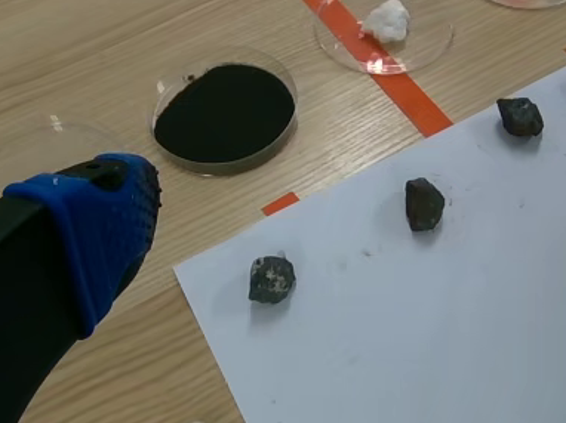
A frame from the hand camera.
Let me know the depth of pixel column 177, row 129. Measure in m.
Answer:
roughly 0.344 m
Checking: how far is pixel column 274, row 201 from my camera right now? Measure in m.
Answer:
roughly 0.317 m
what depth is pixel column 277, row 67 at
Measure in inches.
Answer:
roughly 14.4 in
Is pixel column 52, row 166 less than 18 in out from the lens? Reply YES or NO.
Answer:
YES
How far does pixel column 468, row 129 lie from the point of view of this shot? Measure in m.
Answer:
roughly 0.329 m
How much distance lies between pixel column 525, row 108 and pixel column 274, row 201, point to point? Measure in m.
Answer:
roughly 0.148 m
